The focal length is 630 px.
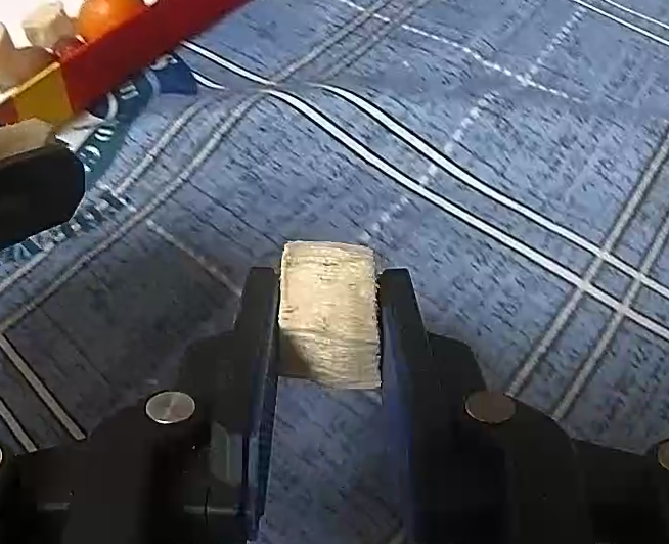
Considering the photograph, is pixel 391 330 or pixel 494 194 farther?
pixel 494 194

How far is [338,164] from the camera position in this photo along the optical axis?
231 millimetres

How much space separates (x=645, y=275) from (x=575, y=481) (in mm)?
150

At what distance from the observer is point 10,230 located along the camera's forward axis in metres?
0.122

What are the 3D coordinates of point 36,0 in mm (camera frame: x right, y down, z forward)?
(-168, -144, 297)

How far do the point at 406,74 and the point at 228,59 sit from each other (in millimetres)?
82

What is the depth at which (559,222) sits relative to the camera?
0.212m

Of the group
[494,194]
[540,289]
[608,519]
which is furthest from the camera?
[494,194]

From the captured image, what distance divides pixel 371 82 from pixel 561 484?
8.38 inches

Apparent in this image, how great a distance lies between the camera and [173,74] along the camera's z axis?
0.878 feet

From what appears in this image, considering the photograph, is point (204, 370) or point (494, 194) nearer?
point (204, 370)

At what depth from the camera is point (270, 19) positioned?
28.7 centimetres

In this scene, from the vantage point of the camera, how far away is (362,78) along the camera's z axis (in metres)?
0.256

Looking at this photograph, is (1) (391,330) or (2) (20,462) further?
(1) (391,330)

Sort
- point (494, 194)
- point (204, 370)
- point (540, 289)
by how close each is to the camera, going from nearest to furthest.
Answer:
point (204, 370), point (540, 289), point (494, 194)

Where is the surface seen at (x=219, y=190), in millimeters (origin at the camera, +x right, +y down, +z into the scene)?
(-43, -30, 229)

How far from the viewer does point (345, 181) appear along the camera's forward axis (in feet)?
0.749

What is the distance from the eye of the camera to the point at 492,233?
8.32 inches

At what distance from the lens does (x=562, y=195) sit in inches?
8.61

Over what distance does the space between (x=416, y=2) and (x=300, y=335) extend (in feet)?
0.776

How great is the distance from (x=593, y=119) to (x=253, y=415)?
19.7 cm

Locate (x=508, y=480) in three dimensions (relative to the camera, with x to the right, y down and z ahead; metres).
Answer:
(0.021, 0.026, 0.071)

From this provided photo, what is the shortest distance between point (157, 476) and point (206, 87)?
216 millimetres
